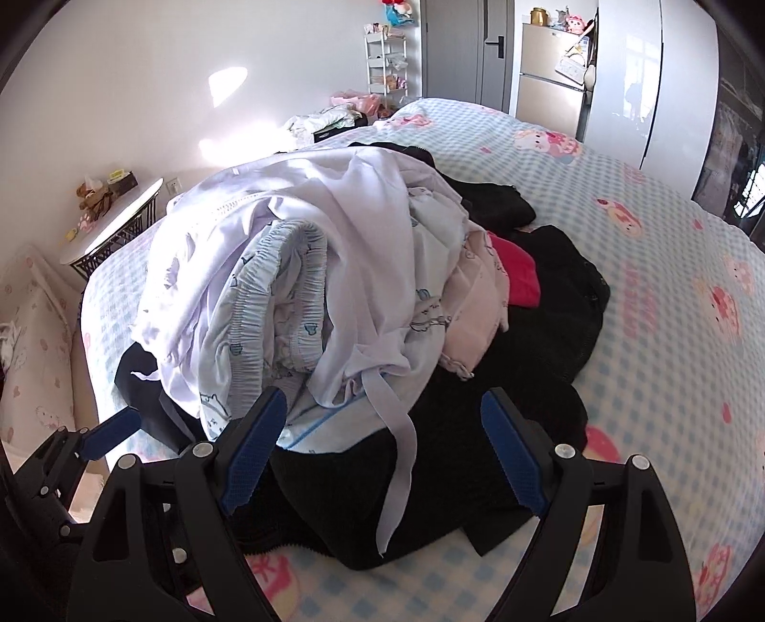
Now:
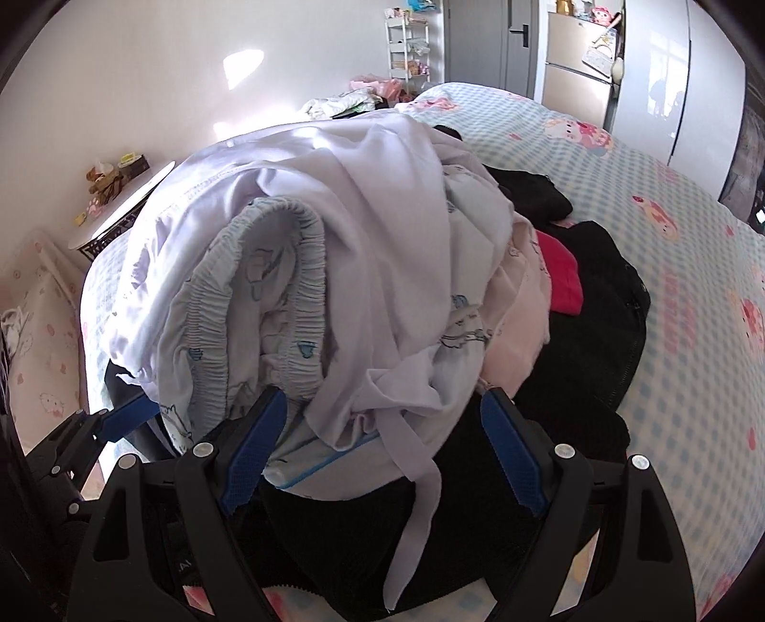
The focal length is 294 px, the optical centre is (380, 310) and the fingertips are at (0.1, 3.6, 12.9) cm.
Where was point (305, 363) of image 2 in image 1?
[310, 339]
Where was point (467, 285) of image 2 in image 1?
[428, 281]
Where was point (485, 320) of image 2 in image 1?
[445, 309]
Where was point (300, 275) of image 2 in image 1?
[306, 276]
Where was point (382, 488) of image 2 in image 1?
[369, 437]
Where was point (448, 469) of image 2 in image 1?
[420, 423]
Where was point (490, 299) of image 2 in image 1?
[450, 292]
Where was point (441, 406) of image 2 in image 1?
[411, 370]
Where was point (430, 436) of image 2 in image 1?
[403, 392]
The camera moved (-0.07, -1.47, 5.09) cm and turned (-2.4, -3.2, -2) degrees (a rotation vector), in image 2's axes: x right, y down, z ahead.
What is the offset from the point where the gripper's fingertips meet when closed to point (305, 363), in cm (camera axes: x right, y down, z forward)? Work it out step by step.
Same point in image 1: (310, 339)
Lens distortion: small
With the camera's turn undone = (310, 339) rotated by (2.4, 3.2, 2) degrees = (327, 324)
Shift in y = 324 − 363 = -39 px
Pixels from centre = 324 − 310 = 14 px
Depth = (focal length × move down − pixels from centre × move ahead) / shift = (294 × (-1.47) − 14 × 5.09) / (-39) = (-432.18 − 71.26) / (-39) = -503.44 / (-39) = 12.9 cm
Right of the camera = (x − centre x) × depth / focal length = (305 − 380) × 12.9 / 294 = -3.3 cm
Down from the camera = (y − centre y) × depth / focal length = (363 − 310) × 12.9 / 294 = 2.3 cm
Offset = (right, down, depth) − fingertips = (-3.3, 2.3, 12.9) − (0.1, 3.6, 12.9) = (-3.4, -1.3, 0.0) cm
Between the fingers? maybe
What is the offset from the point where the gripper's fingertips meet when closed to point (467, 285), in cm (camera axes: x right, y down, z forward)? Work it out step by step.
Same point in image 1: (428, 281)
Lens distortion: too large to triangulate
Estimated depth ≈ 16.3 cm
Right of the camera ≈ 5.0 cm
Down from the camera ≈ -1.4 cm
Offset = (right, down, depth) − fingertips = (5.0, -1.4, 16.3) − (0.1, 3.6, 12.9) = (4.9, -5.0, 3.4) cm
Between the fingers? no
